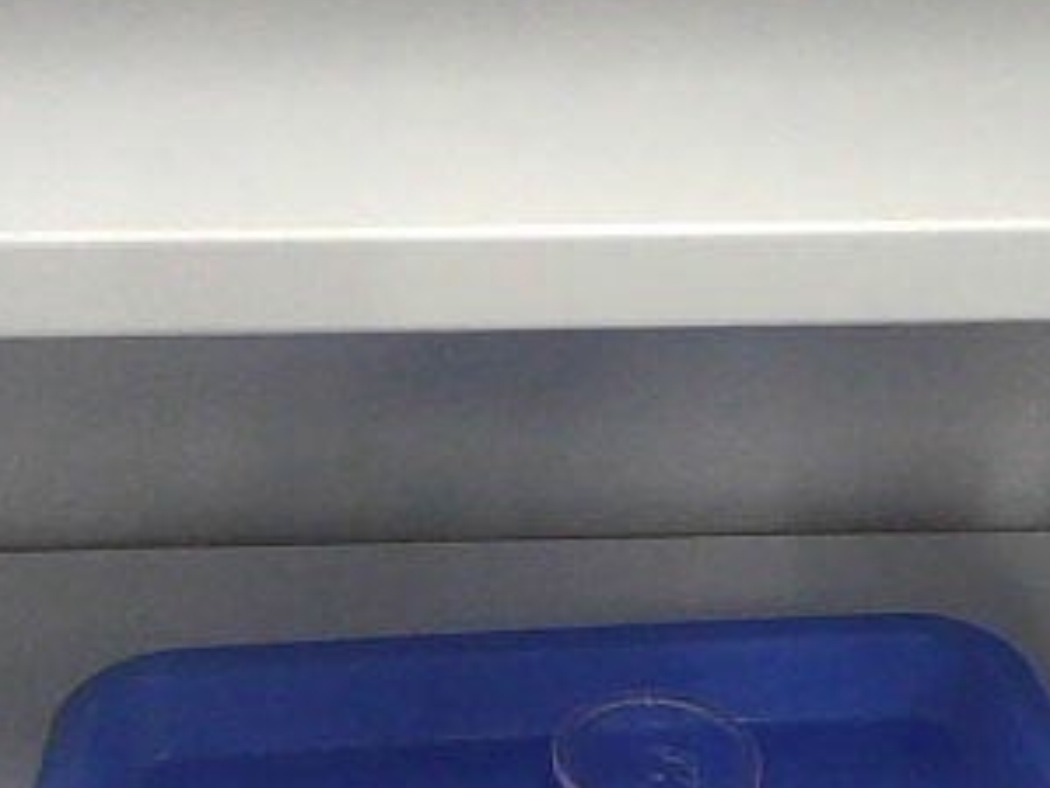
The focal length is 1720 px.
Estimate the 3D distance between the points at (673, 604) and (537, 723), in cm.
10.4
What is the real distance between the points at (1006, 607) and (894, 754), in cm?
11.1
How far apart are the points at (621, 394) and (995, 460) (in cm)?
16.3
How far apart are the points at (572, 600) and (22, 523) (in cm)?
23.7
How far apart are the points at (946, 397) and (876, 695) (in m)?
0.16
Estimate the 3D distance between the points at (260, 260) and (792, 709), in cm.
36.8
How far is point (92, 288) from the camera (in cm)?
29.2
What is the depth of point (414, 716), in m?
0.60
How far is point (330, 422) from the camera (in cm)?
71.7
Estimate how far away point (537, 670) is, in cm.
60.3
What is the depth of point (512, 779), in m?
0.59
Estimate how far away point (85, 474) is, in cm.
71.8
